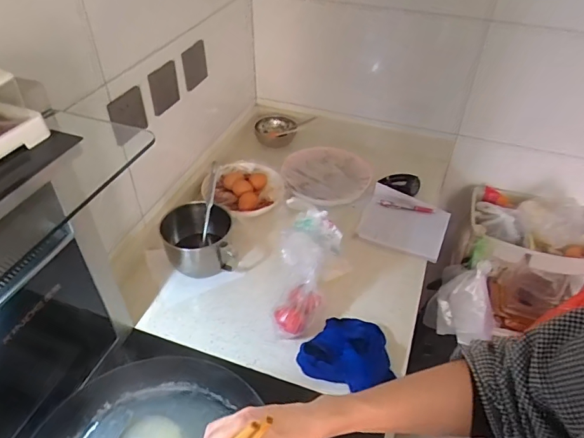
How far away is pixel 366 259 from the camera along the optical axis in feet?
3.14

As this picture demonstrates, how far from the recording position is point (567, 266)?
3.730ft

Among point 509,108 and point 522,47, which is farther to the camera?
point 509,108

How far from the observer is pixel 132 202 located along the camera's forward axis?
0.94m

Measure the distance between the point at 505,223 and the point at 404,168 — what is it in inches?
12.48

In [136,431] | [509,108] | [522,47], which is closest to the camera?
[136,431]

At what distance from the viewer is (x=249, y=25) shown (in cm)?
129.2

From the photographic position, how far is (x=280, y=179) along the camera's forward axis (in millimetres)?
1128

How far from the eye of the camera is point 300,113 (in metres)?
1.31

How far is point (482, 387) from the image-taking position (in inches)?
17.91

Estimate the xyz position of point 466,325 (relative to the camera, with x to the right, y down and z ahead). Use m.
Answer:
(0.485, 0.297, 1.249)

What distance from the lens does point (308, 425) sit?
47.5 cm

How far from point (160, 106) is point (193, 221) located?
0.814 feet

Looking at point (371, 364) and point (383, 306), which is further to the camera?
point (383, 306)

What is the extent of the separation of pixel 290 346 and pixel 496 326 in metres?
0.84

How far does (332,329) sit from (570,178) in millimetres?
853

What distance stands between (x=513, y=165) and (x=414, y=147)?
27.8 cm

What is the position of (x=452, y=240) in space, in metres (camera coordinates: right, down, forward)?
(0.493, 0.065, 1.381)

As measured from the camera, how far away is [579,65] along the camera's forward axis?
1.05 meters

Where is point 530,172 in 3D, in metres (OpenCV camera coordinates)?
(0.665, -0.130, 1.254)

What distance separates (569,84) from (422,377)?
95.2 cm

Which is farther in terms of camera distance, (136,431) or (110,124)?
(110,124)

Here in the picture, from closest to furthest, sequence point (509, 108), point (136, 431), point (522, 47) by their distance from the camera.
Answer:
point (136, 431) < point (522, 47) < point (509, 108)
